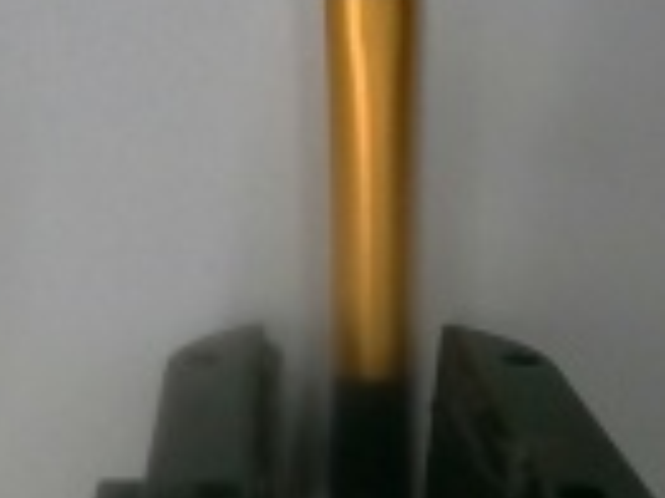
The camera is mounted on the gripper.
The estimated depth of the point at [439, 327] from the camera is 10.1 centimeters.
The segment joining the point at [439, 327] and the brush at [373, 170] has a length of 1.6 centimeters.
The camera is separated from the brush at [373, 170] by 10.3 centimeters.
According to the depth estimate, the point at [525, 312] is 11.0 centimeters from the camera.
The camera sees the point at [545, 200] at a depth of 10.9 centimeters.
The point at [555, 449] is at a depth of 7.5 centimeters.
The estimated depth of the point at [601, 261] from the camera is 11.0 centimeters.
